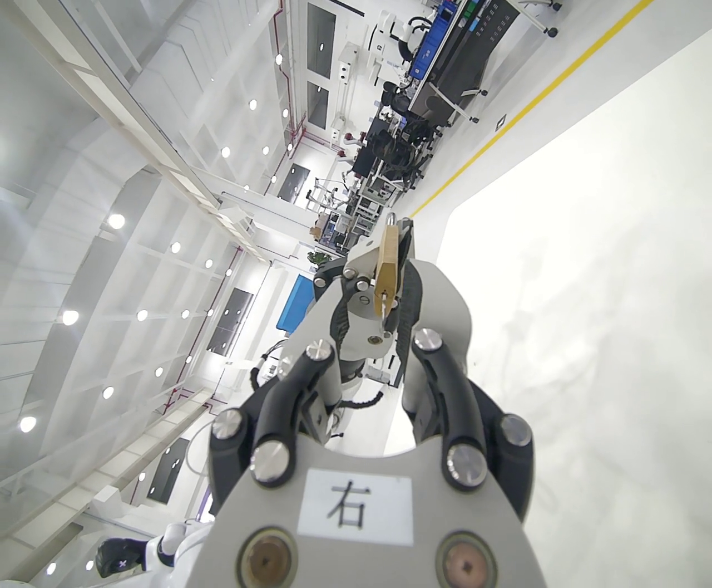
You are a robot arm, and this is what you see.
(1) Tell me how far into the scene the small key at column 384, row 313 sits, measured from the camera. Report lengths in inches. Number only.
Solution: 6.2
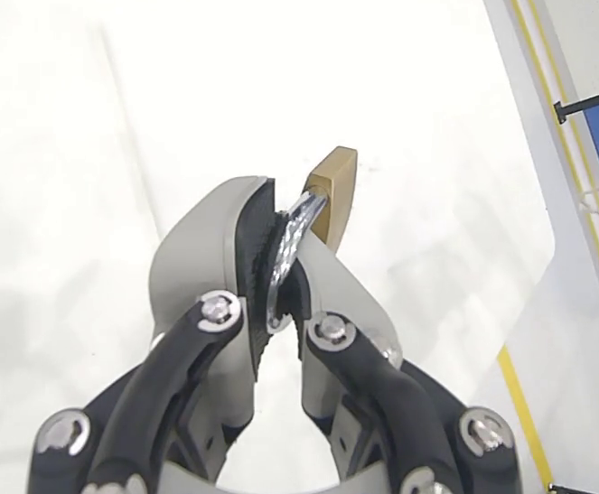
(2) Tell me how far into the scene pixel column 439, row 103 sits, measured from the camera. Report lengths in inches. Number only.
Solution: 18.2
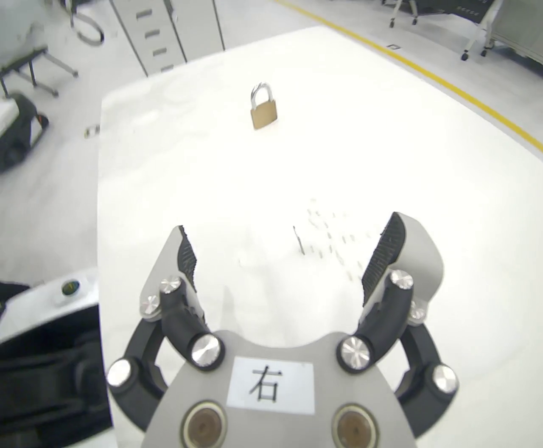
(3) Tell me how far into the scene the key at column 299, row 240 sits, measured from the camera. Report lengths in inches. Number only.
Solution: 8.5
